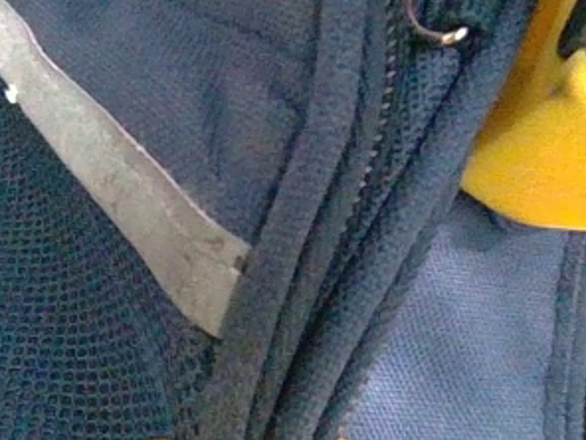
Along the viewing direction, how far away is the spot at pixel (111, 397)?
Answer:
Along the camera's viewing axis, the spot at pixel (111, 397) is 10.9 centimetres out.
how far is it the spot at pixel (499, 189) to the spot at pixel (254, 129)
Answer:
The Euclidean distance from the spot at pixel (499, 189) to the spot at pixel (254, 129) measures 3.8 centimetres.
What distance separates the spot at pixel (357, 100) from the camera?
Answer:
The distance between the lens and the spot at pixel (357, 100) is 8.1 centimetres.
From where this photo was taken, how far away is the spot at pixel (499, 189)?
Answer:
Seen from the camera, the spot at pixel (499, 189) lies at a depth of 10.8 centimetres.
